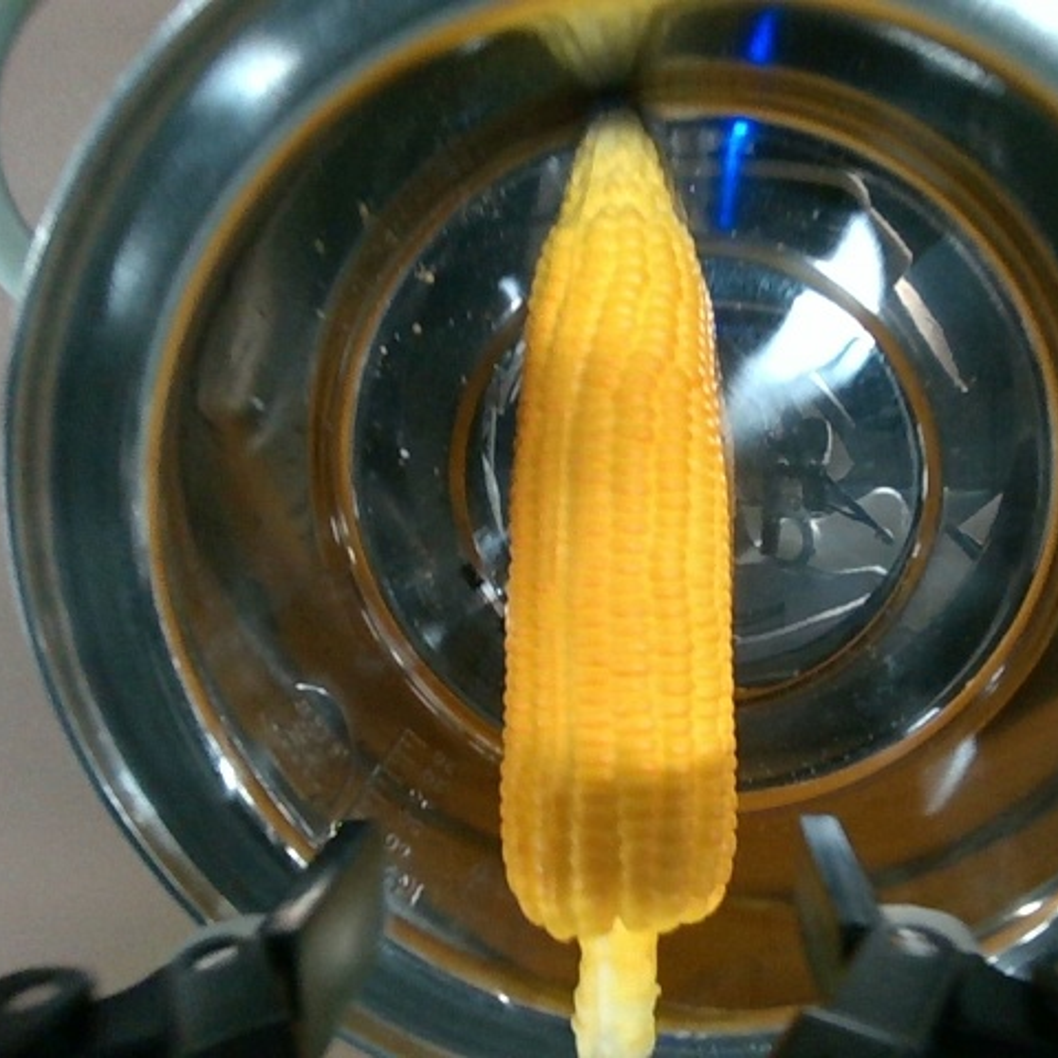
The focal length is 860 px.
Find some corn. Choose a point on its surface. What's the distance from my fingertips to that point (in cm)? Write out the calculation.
Where the fingertips would meet: at (592, 843), depth ≈ 16.4 cm
Corn: at (618, 552), depth ≈ 17.4 cm
Ahead = object depth - fingertip depth = 17.4 - 16.4 = 1.0 cm
Right of the fingertips ≈ 0.5 cm
Down from the fingertips ≈ -5.6 cm
Distance = sqrt(ahead^2 + right^2 + down^2) = sqrt(1.0^2 + 0.5^2 + (-5.6)^2) = 5.7 cm
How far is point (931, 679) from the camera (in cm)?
27.0
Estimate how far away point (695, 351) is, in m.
0.182
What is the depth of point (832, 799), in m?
0.264
